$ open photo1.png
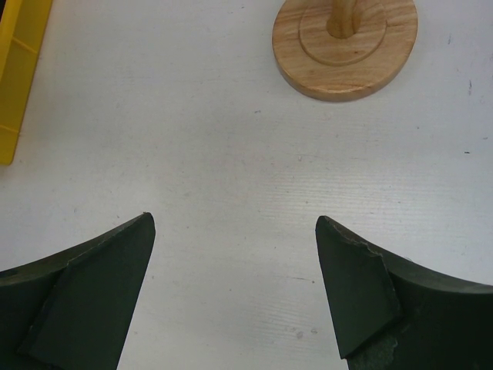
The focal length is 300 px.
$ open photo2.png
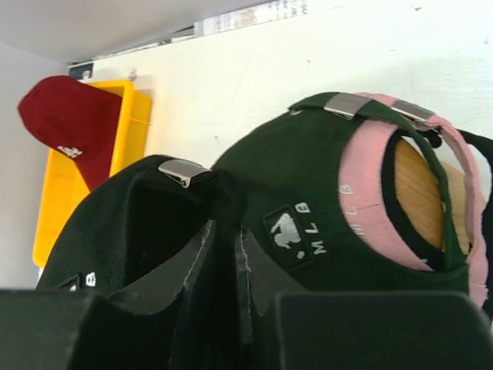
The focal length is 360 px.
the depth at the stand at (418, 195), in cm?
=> 17.7
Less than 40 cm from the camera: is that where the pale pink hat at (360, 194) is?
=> Yep.
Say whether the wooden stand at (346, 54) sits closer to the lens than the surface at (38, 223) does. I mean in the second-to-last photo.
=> Yep.
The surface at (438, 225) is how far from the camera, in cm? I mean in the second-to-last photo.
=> 29.5
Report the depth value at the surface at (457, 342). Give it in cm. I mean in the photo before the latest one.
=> 5.5
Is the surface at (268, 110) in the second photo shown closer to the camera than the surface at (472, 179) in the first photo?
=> Nope.
